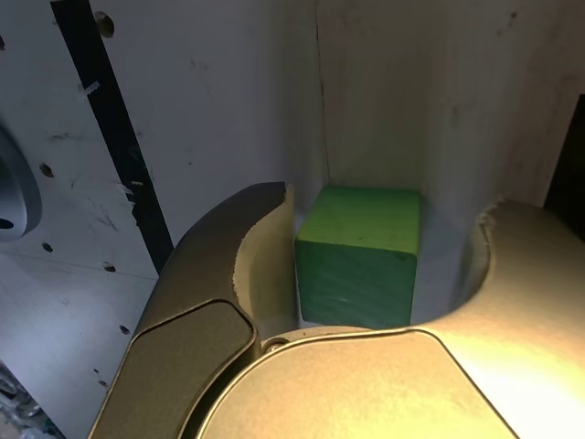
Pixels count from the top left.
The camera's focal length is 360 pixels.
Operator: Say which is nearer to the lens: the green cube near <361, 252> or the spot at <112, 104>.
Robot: the green cube near <361, 252>
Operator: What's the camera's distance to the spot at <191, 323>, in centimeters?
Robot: approx. 7.1 centimeters
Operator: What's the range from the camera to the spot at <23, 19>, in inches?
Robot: approx. 6.0 inches
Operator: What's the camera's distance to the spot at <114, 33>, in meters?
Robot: approx. 0.142 meters
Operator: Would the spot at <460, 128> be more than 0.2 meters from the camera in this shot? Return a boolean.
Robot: false
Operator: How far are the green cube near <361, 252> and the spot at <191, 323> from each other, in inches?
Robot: approx. 2.4 inches
